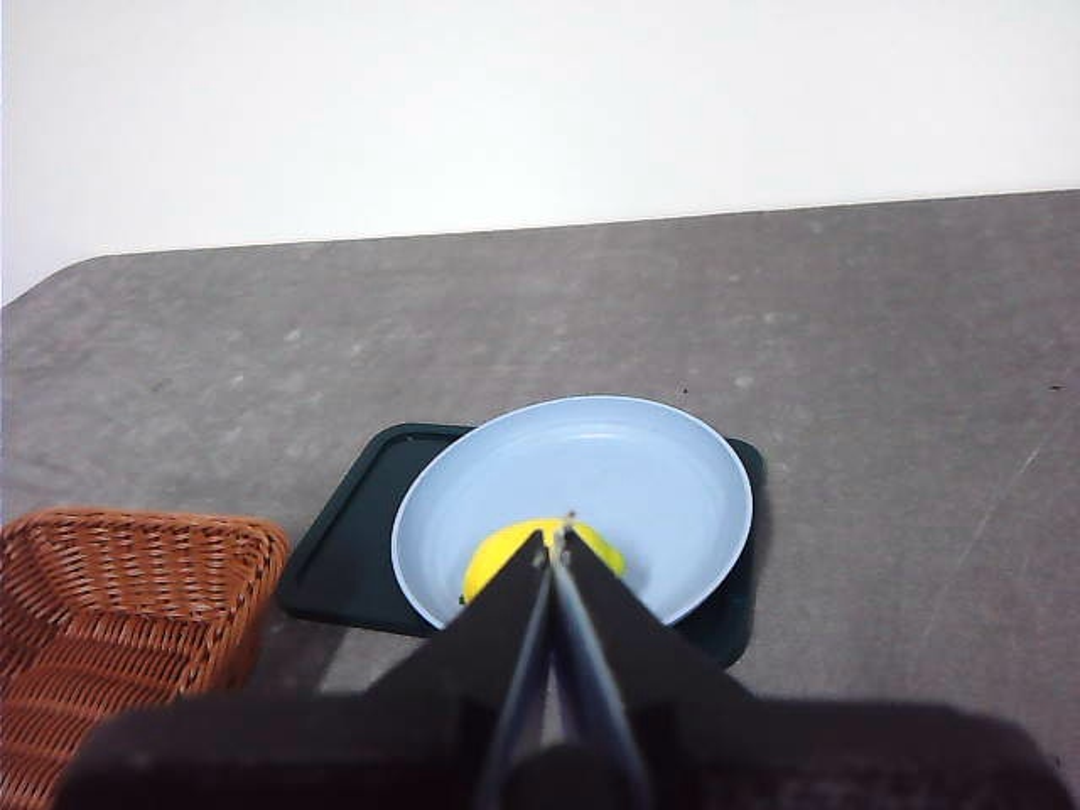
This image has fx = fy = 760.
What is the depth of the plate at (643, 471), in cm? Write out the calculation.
True size: about 19.9 cm
Edges: (396, 513), (751, 508)
Size in the image = sqrt((751 - 396)^2 + (513 - 508)^2) = 355 px
Distance = focal length * true size / size in the image = 760 * 19.9 / 355 = 42.6 cm
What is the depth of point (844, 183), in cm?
72.1
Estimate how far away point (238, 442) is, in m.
0.592
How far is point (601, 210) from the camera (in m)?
0.794
